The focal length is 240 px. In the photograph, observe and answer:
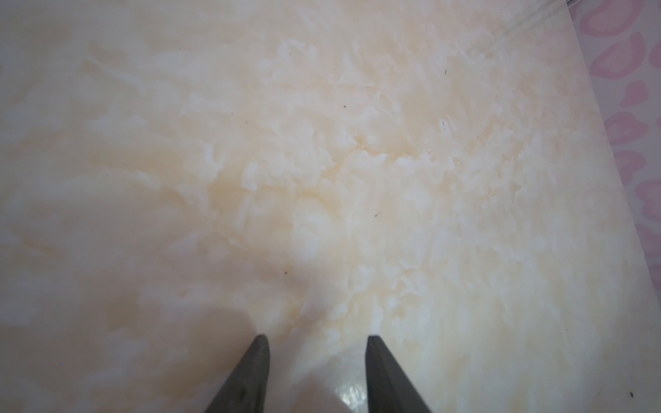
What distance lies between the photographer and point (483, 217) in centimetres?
18.5

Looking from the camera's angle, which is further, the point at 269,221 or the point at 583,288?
the point at 583,288

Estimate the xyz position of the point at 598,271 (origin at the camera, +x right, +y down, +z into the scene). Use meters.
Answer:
(0.279, 0.063, 0.274)

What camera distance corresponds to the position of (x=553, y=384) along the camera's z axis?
7.70 inches

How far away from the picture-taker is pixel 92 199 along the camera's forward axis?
72 millimetres

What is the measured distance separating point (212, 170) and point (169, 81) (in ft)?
0.114

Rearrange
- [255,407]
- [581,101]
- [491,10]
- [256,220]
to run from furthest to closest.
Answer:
[581,101], [491,10], [256,220], [255,407]

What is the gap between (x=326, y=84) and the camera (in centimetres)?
13.1

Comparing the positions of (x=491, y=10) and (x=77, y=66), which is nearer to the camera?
(x=77, y=66)

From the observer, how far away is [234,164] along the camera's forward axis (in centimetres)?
9.9

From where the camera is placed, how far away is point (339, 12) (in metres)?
0.144

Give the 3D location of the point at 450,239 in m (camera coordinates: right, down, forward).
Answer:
(0.076, 0.020, 0.162)

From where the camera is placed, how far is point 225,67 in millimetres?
103

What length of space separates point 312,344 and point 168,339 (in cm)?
5.1

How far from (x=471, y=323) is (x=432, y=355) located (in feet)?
0.133

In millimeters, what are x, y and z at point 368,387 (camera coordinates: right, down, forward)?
(14, 62, 90)

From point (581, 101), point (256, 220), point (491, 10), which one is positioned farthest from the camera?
point (581, 101)

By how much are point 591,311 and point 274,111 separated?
0.337 metres

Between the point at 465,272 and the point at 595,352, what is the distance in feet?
0.637

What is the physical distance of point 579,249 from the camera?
25.8 centimetres

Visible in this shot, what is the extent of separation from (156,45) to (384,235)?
12.6 cm

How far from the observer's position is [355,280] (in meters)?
0.118

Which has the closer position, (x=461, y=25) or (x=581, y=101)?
(x=461, y=25)
